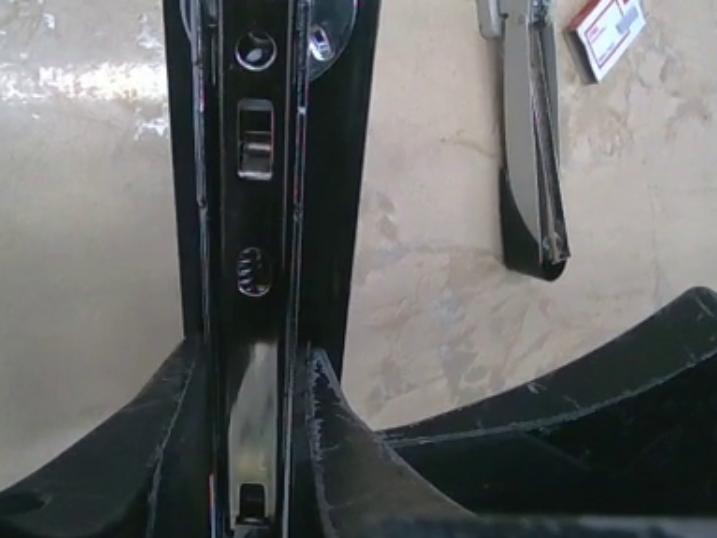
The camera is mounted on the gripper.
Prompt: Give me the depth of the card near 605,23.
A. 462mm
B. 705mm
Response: A

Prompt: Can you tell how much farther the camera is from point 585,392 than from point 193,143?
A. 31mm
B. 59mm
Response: B

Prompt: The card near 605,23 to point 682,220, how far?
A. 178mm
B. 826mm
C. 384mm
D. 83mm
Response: A

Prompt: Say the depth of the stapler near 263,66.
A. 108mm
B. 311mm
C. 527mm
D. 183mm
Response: A

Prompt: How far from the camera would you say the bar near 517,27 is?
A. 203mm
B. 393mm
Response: B

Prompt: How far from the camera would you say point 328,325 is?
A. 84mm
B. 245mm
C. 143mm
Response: C

